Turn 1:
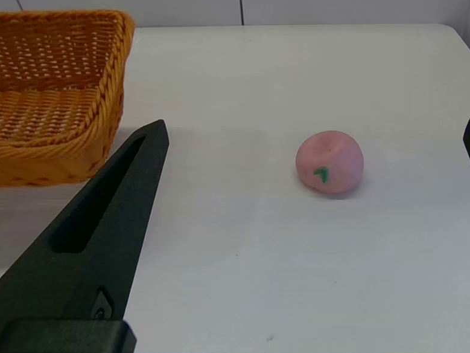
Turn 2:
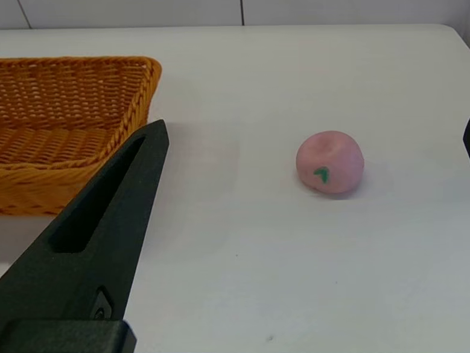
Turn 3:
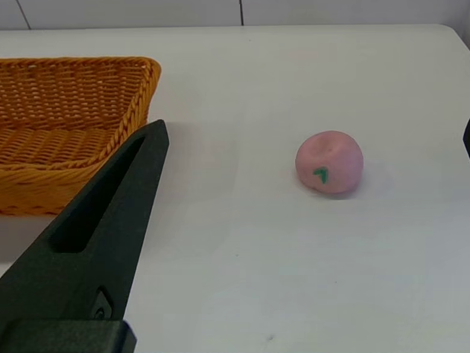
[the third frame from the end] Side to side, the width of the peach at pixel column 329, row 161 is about six centimetres.
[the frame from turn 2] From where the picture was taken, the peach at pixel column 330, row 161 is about thirty-five centimetres away.
